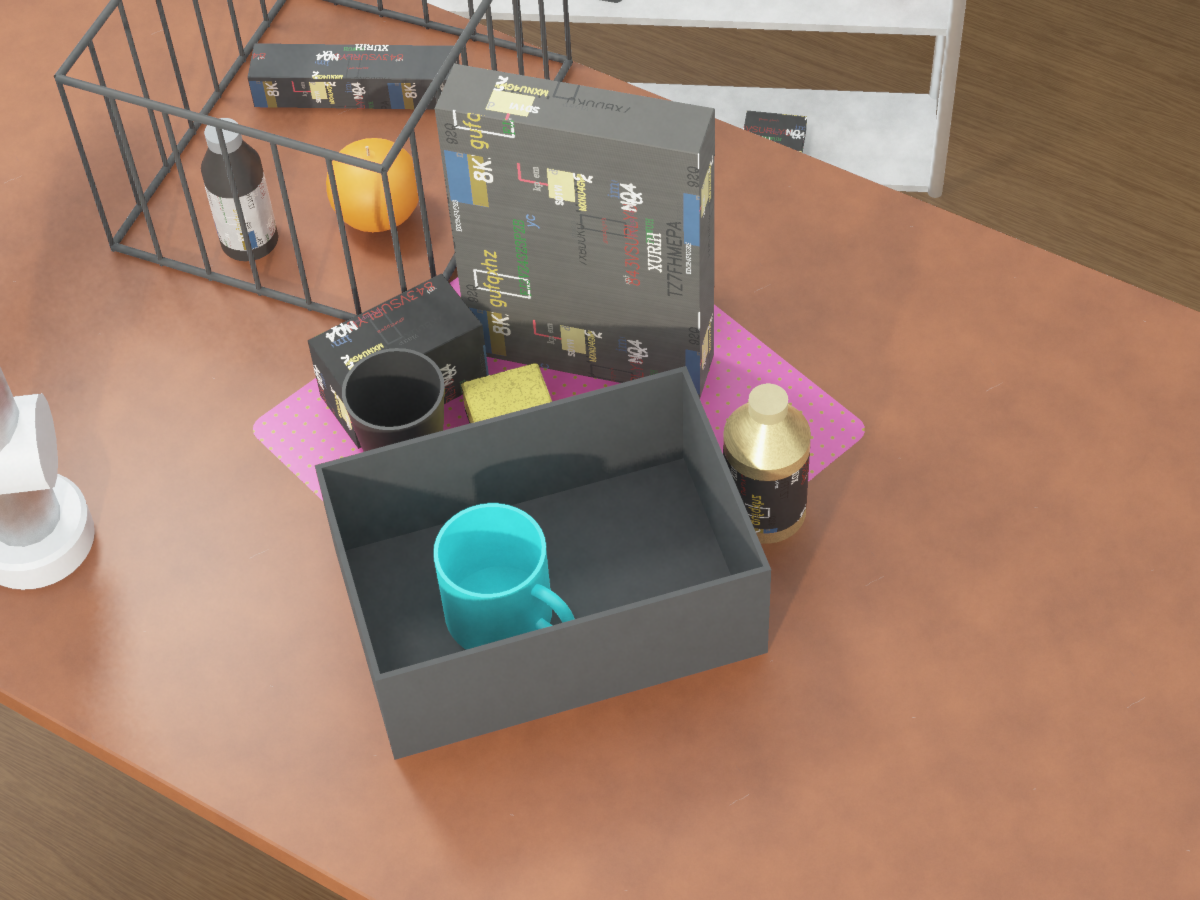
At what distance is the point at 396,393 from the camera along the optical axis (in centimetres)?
182.4

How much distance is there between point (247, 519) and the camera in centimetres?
183.8

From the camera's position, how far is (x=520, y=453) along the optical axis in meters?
1.779

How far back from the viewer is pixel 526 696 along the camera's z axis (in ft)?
5.533

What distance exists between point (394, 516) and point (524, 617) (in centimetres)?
15.4

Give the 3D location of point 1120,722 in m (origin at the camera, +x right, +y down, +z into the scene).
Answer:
(0.394, 0.206, 1.697)

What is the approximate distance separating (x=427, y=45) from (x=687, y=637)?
2.286ft

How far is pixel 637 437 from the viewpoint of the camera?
1.810 meters

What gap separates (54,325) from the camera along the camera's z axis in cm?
196.6

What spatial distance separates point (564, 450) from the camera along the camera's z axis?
1794mm

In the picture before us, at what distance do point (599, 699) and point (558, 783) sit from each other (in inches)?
3.01

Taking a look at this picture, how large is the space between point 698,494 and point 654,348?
12.7 cm

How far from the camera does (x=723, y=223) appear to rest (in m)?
2.005

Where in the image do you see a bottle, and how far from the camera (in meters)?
(769, 461), 1.718 meters

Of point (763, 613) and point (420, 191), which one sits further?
point (420, 191)

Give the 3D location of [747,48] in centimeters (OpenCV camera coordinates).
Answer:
(22.7, -61.9, 345.2)

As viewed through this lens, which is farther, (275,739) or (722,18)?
(722,18)

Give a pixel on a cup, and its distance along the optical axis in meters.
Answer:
(394, 397), 1.827 meters
